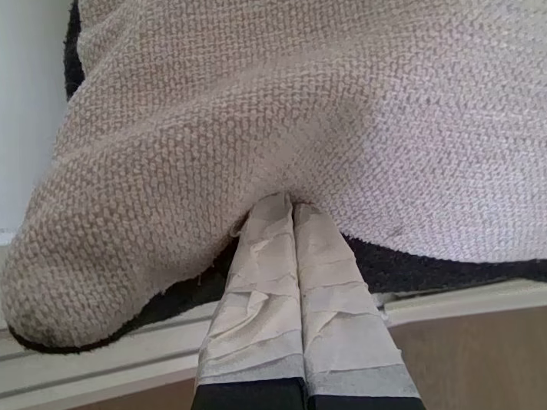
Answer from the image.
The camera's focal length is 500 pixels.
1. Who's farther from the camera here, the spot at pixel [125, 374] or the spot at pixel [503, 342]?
the spot at pixel [503, 342]
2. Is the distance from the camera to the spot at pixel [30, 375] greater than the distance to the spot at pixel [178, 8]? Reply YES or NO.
YES
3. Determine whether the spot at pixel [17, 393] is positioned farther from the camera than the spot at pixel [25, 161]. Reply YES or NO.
YES
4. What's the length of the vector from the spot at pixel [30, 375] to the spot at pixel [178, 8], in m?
approximately 0.560 metres
